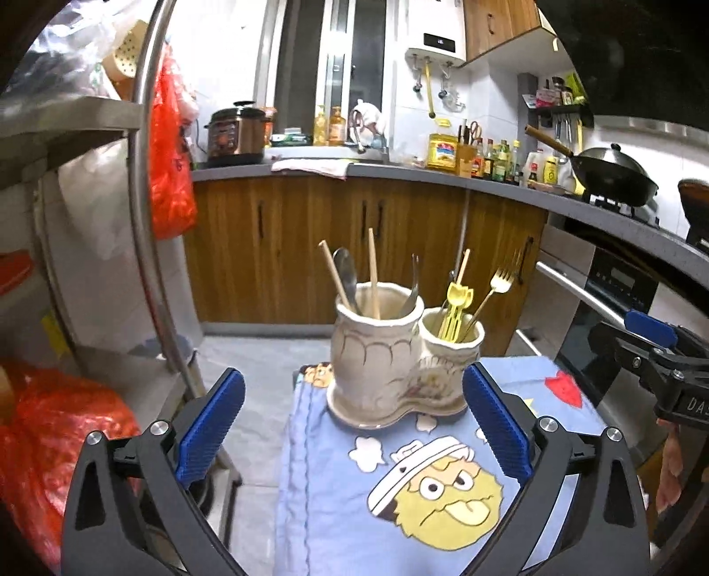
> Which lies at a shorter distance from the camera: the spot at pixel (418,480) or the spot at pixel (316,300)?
The spot at pixel (418,480)
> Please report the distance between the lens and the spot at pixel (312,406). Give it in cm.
31.2 cm
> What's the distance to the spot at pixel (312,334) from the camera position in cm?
126.4 cm
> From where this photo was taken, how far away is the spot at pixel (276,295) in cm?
115.2 cm
